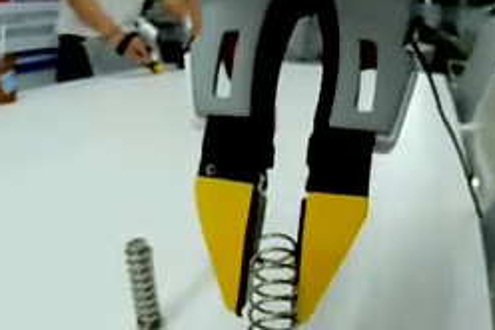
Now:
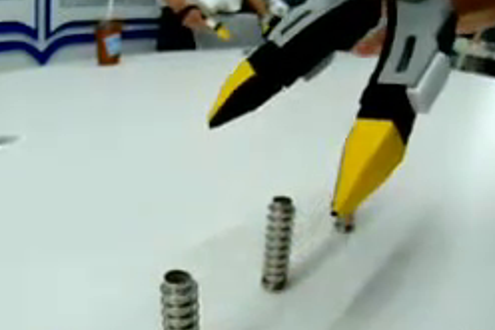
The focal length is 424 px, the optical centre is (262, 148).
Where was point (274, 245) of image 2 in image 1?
[139, 286]
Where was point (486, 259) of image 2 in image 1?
[376, 267]
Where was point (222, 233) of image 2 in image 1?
[102, 274]
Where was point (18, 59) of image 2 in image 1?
out of view
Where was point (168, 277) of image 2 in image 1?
out of view
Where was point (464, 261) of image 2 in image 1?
[351, 273]
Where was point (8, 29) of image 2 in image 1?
out of view
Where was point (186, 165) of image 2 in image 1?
[71, 205]
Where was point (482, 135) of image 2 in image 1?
hidden
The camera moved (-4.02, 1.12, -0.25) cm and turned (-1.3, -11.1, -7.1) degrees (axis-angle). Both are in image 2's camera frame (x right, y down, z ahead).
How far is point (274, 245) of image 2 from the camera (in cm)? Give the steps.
Same point in image 1: (139, 286)
Lens distortion: too large to triangulate
Depth: about 23.4 cm
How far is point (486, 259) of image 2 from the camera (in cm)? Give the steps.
Same point in image 1: (376, 267)
Lens distortion: too large to triangulate
Depth: about 28.2 cm
